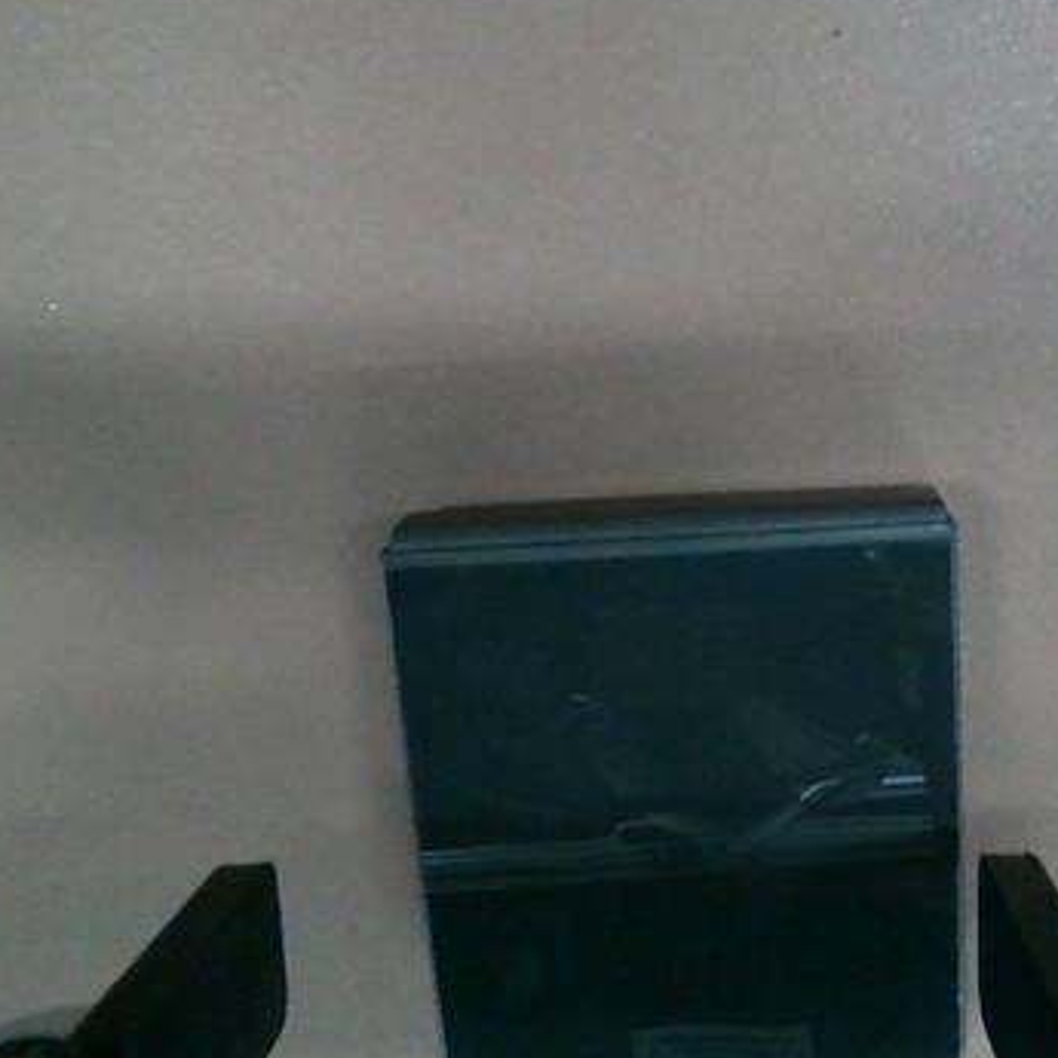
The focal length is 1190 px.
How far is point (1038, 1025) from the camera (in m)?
0.12
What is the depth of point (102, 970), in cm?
17.1
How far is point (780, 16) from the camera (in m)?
0.14
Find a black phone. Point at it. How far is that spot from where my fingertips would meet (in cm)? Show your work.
Where the fingertips would meet: at (631, 881), depth: about 16.4 cm
Black phone: at (673, 752), depth: about 14.5 cm
Forward = object depth - fingertip depth = 14.5 - 16.4 = -1.9 cm
Right of the fingertips: about 0.6 cm
Down from the fingertips: about -2.3 cm
Total distance = sqrt(forward^2 + right^2 + down^2) = sqrt((-1.9)^2 + 0.6^2 + (-2.3)^2) = 3.0 cm
